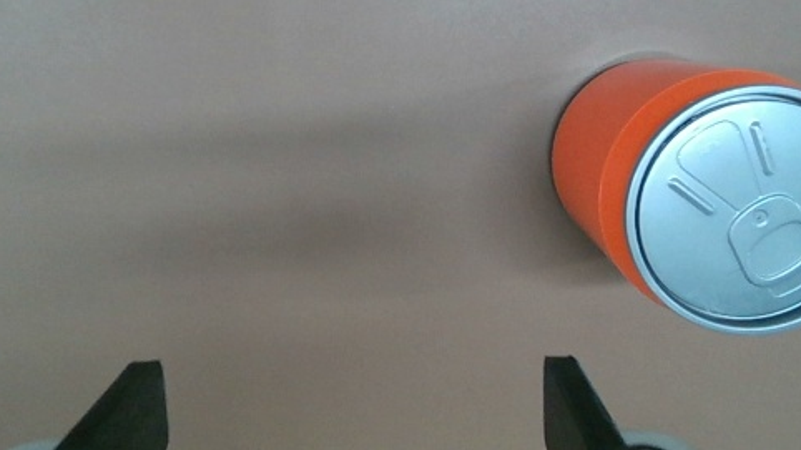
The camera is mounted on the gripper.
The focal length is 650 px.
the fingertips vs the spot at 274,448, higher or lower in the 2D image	Higher.
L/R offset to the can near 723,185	23 cm to the right.
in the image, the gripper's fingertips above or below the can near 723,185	Below.
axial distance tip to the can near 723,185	25 cm.
